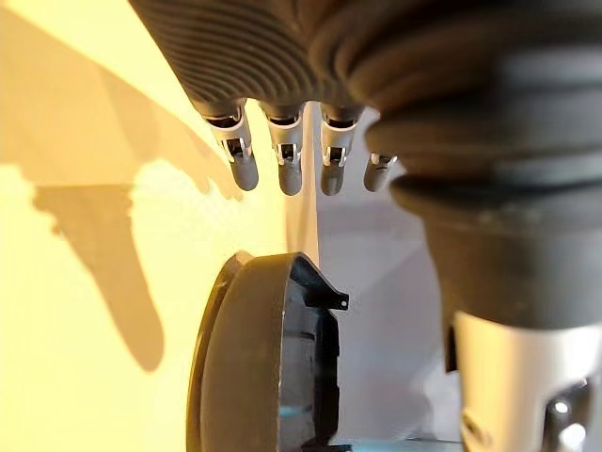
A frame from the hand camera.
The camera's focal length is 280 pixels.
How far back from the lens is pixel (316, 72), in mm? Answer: 72 mm
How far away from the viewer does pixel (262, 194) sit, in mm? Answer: 246 mm
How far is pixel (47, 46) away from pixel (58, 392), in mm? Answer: 102 mm
